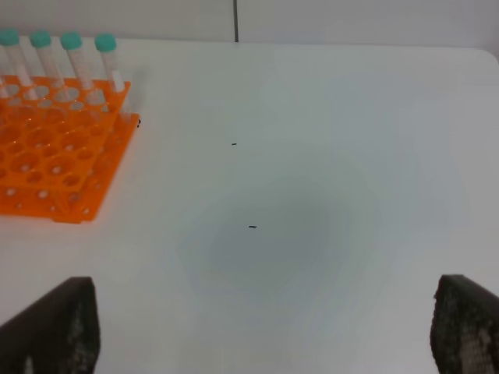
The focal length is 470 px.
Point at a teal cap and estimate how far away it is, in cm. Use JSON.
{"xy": [104, 40], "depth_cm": 47.9}
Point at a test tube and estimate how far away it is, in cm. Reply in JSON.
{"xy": [9, 37], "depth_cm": 50.1}
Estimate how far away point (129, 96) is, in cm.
60.4
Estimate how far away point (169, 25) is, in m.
0.674
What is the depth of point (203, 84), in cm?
61.9
